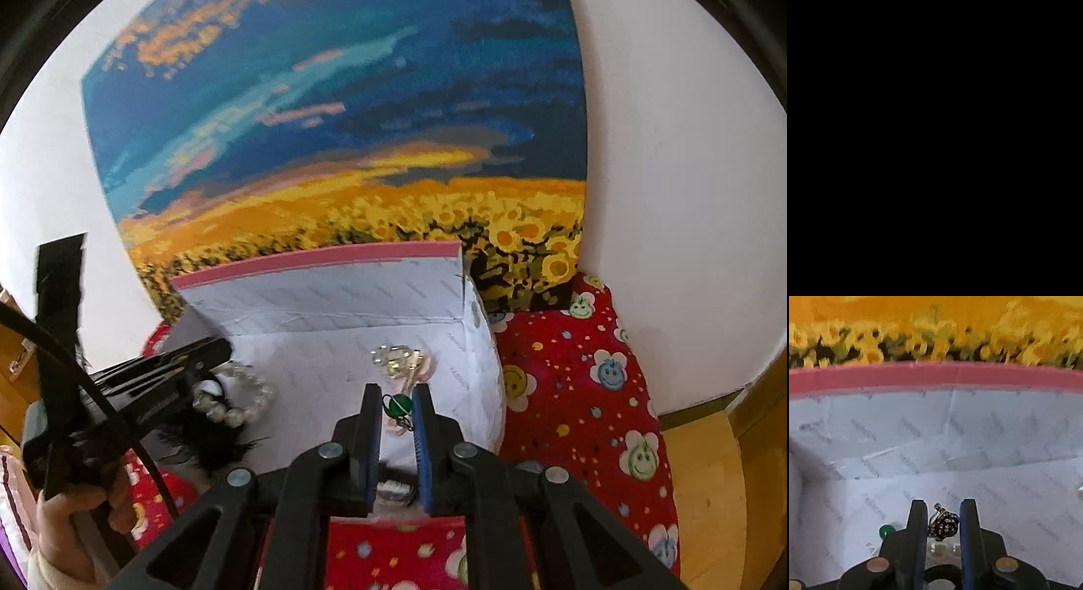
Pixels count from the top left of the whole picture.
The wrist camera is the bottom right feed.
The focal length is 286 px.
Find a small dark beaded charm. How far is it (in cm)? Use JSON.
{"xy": [943, 526], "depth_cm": 12.8}
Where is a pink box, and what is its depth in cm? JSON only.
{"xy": [960, 375], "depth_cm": 13.5}
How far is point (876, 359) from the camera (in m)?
0.153
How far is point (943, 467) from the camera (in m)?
0.193
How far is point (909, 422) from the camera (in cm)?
15.8
